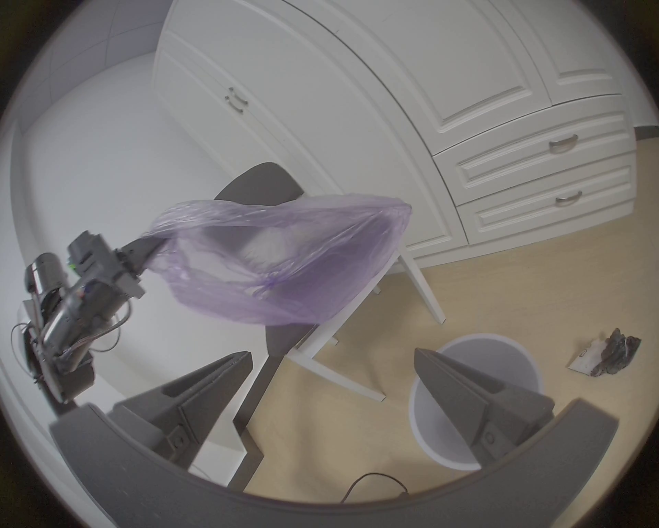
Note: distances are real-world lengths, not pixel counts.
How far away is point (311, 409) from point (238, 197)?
0.890 metres

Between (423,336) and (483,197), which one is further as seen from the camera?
(423,336)

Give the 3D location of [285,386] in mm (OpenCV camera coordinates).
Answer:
(-234, 651, 826)

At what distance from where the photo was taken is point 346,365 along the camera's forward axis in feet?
2.273

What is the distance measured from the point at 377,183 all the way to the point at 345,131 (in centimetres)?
19.7

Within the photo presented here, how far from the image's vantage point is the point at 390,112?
379 millimetres

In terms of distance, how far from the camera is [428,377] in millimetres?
75

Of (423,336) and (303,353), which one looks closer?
(303,353)

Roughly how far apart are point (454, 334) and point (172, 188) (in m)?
1.503

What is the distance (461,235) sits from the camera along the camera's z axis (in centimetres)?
55.9

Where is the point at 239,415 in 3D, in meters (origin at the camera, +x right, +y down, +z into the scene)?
(-0.512, 0.855, 0.757)

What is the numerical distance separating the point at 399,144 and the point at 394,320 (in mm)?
638

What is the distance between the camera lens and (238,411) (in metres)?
0.765

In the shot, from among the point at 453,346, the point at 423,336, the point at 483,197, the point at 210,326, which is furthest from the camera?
the point at 210,326

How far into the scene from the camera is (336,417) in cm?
53.6

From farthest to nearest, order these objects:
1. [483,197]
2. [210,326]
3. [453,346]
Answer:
[210,326], [483,197], [453,346]

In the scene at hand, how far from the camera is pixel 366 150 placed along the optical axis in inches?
19.46

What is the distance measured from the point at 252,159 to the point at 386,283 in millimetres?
873

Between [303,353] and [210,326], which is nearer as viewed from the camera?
[303,353]

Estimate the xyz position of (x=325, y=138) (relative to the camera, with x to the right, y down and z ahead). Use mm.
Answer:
(-13, -415, 514)

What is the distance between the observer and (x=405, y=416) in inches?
15.85

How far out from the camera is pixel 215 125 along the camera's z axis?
594mm

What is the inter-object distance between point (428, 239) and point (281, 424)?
41.24 inches
